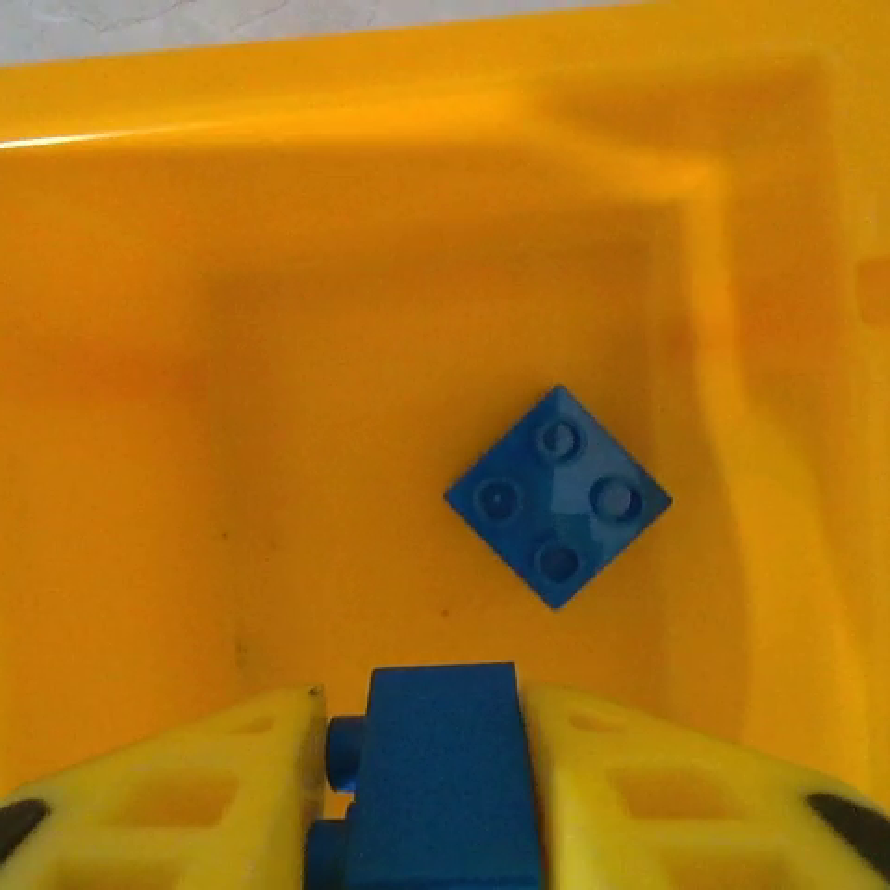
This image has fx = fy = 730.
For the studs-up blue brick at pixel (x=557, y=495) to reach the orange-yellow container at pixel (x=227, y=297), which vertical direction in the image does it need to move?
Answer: up
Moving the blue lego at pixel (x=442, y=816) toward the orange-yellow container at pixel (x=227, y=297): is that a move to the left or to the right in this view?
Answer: left
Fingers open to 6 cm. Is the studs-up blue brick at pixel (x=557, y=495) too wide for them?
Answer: no
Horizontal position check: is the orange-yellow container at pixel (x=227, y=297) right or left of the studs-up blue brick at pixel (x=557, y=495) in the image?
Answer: left
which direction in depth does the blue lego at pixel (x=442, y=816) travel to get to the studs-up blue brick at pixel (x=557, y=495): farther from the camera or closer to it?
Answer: farther
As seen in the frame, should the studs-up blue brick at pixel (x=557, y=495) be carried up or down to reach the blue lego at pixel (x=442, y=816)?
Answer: down
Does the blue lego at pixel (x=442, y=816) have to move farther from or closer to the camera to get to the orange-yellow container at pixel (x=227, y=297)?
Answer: farther
